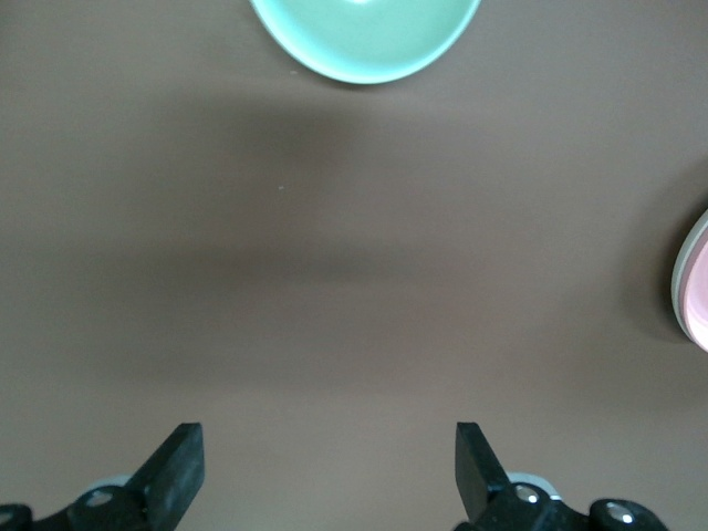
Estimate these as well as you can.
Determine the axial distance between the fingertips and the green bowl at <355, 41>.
0.129 m
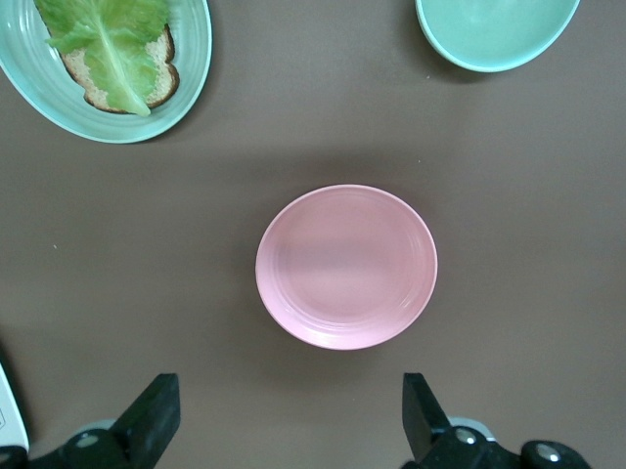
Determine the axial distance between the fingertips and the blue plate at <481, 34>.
0.201 m
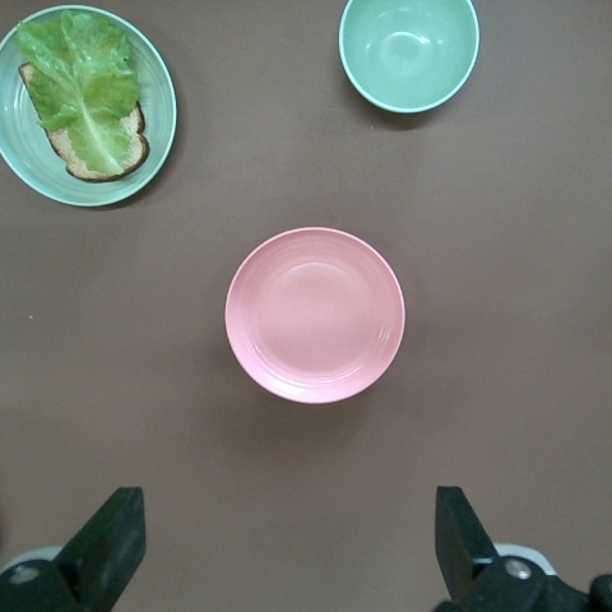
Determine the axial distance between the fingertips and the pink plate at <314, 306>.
0.407 m
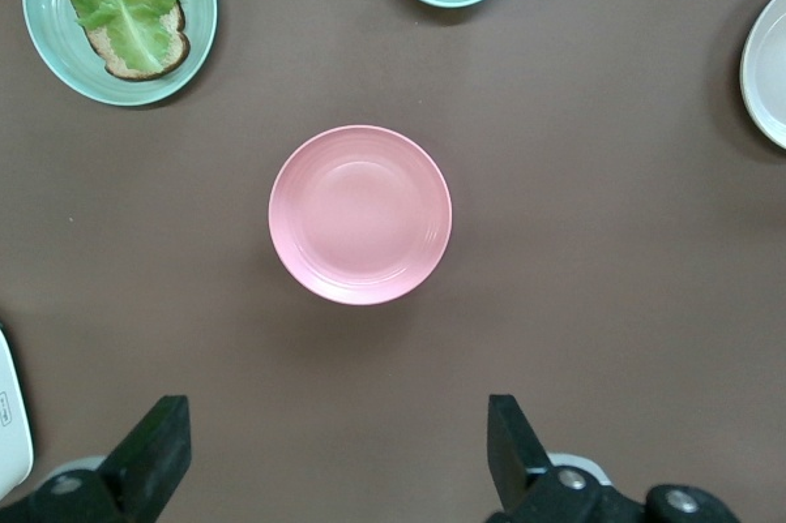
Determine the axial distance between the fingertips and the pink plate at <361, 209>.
0.410 m
